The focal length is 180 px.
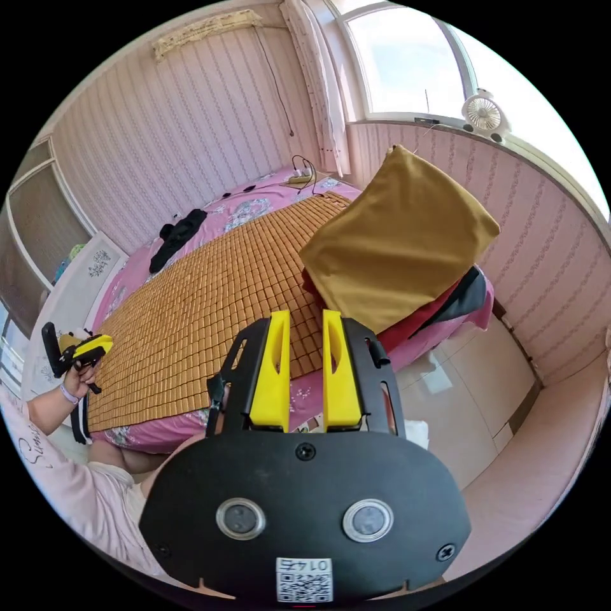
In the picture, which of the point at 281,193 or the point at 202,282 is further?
the point at 281,193

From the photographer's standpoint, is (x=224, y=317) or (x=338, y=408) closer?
(x=338, y=408)

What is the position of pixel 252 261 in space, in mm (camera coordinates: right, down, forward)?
(-185, -172, 589)

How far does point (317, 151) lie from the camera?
4.681 feet

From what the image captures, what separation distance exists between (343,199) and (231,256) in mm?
549

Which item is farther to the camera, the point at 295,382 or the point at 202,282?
the point at 202,282

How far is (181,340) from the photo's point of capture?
18.27 inches

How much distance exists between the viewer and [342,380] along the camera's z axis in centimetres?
7.1

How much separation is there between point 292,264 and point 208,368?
36.7cm

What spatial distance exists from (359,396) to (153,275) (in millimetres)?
1237

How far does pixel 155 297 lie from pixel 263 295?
2.052 ft

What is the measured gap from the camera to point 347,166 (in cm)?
142.6

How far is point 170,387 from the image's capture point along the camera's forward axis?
379mm

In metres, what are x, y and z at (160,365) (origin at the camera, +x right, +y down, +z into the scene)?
(-0.446, 0.166, 0.429)

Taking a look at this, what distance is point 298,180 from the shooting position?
1.005 metres

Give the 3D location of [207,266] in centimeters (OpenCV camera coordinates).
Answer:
(-40.4, -18.2, 66.1)

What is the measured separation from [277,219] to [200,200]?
132.7cm

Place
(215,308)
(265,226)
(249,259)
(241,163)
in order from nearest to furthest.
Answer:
(215,308)
(249,259)
(265,226)
(241,163)

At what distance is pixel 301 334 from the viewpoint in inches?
15.03

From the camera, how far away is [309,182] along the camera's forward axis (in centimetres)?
97.5

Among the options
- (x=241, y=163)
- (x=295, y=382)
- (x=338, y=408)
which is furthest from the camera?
(x=241, y=163)

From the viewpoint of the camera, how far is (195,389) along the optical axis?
1.187ft

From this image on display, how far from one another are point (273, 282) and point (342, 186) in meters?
0.721
